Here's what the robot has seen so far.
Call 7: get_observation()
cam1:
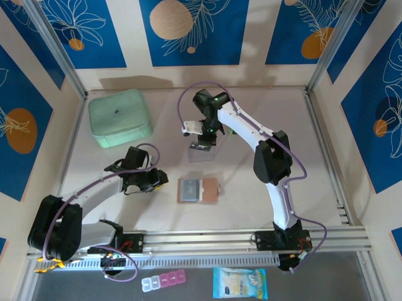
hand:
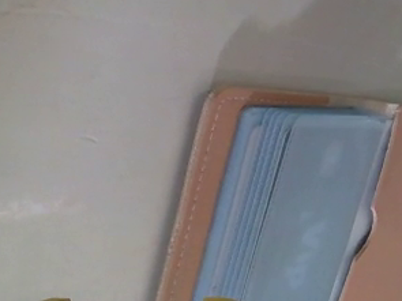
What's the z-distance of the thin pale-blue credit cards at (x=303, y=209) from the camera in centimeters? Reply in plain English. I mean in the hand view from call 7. The depth is 17.7 centimeters.
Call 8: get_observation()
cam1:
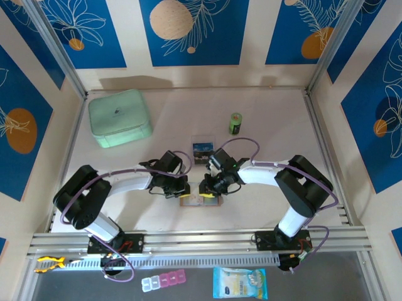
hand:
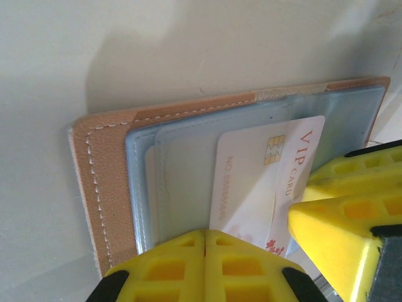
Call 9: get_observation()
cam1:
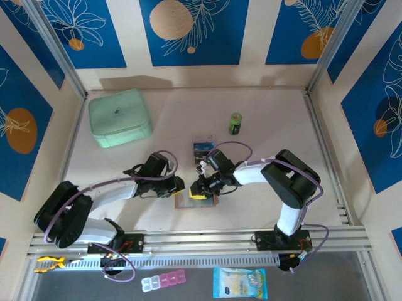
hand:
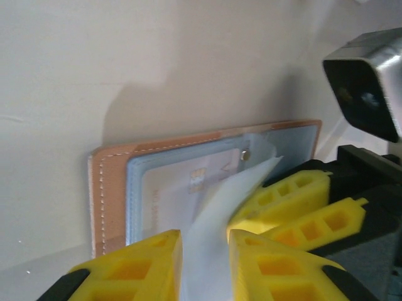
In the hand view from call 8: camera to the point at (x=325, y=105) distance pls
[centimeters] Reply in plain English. Approximately 10.4 centimeters.
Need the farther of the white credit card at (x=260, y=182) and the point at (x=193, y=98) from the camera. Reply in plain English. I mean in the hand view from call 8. It would be the white credit card at (x=260, y=182).
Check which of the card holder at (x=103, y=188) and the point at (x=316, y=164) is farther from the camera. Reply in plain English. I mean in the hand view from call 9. The point at (x=316, y=164) is farther.
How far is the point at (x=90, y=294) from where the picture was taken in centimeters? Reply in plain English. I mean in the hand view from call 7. About 14.3 centimeters.
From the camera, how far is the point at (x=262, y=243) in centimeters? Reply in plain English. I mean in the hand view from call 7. 17.1 centimeters or so.
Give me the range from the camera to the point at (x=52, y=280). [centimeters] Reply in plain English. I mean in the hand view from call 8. Approximately 7.3 centimeters.
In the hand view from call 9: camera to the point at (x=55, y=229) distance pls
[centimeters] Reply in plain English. About 8.4 centimeters from the camera.
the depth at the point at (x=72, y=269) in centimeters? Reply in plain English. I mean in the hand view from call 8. Estimated at 7.5 centimeters.
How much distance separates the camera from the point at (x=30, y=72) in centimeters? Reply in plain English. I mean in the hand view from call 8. Maybe 5.0 centimeters.
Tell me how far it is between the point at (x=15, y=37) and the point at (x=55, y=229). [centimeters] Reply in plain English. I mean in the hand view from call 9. The distance is about 6.0 centimeters.
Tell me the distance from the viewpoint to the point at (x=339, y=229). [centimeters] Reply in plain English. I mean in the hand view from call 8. Somewhere near 8.6 centimeters.
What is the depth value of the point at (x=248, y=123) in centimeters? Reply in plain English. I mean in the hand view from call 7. About 15.2 centimeters.
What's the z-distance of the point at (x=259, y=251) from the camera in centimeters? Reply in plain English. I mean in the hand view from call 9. Looks like 7.2 centimeters.
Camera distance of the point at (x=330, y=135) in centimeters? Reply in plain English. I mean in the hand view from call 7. Around 17.5 centimeters.
